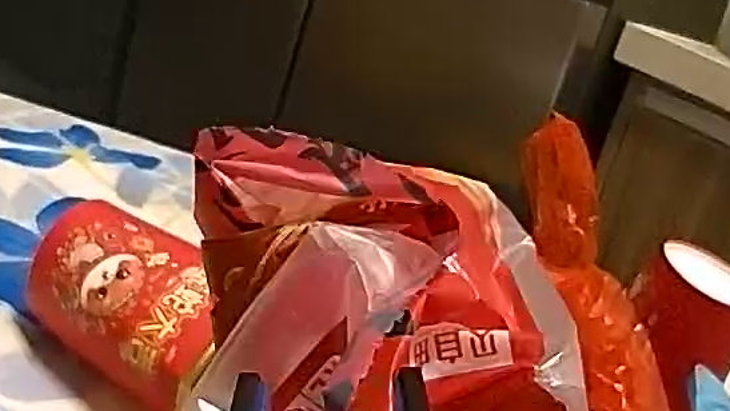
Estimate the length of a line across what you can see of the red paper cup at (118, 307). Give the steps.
Actual span ≈ 5.4 cm
Endpoints: (88, 368), (159, 227)
Span in the image = √((159 − 88)² + (368 − 227)²) = 158 px
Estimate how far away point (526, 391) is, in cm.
13.1
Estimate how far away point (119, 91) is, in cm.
129.8
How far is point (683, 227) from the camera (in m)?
0.910
